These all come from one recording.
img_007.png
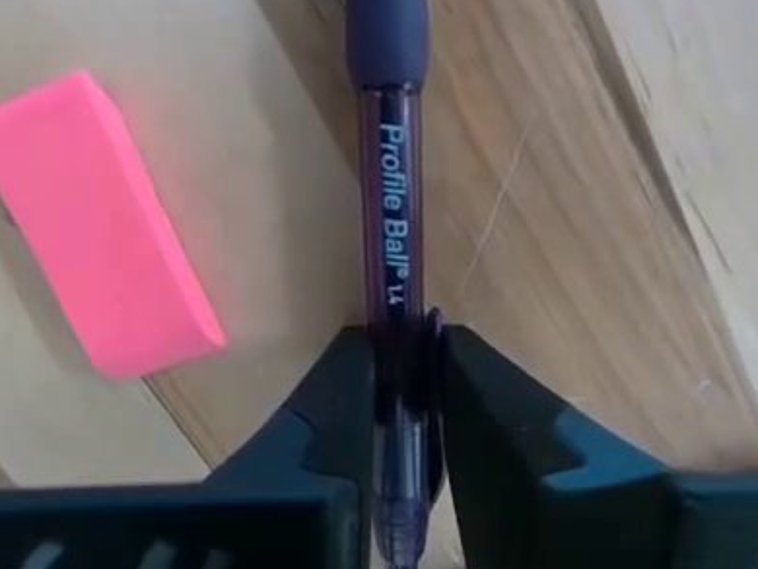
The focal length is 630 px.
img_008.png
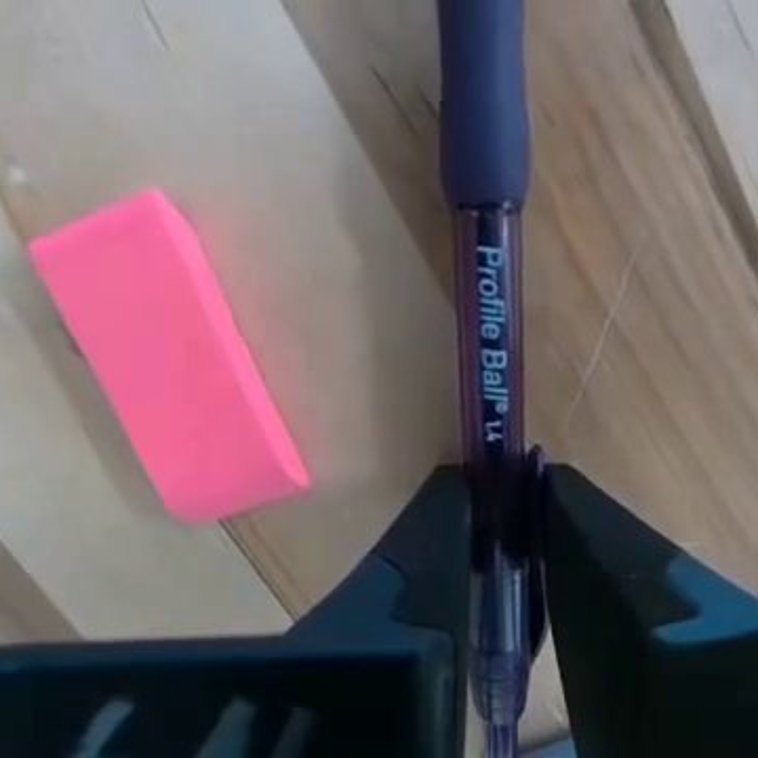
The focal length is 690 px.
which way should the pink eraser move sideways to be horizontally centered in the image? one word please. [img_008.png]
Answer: right
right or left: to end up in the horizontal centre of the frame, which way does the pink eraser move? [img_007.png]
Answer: right
